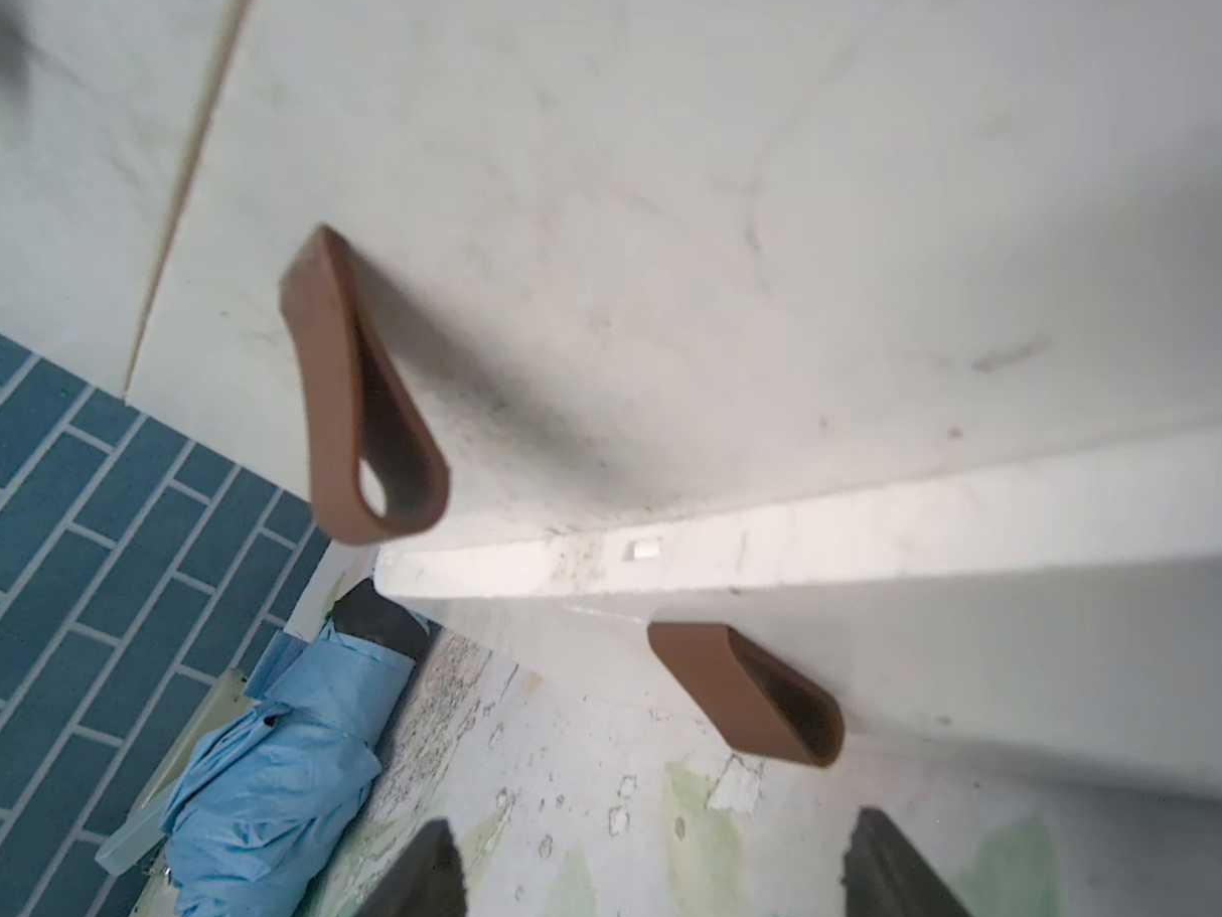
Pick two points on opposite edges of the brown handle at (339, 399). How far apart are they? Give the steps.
Actual size ≈ 3.3 cm
Edges: (285, 277), (401, 536)
Apparent size = √((401 - 285)² + (536 - 277)²) = 284 px
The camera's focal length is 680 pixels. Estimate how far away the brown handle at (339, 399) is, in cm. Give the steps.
Depth = focal length × actual size / apparent size = 680 × 3.3 / 284 = 7.9 cm
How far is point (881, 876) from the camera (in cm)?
8.0
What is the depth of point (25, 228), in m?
0.10
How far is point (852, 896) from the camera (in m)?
0.09
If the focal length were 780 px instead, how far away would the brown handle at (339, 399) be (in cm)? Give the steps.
Depth = focal length × actual size / apparent size = 780 × 3.3 / 284 = 9.1 cm
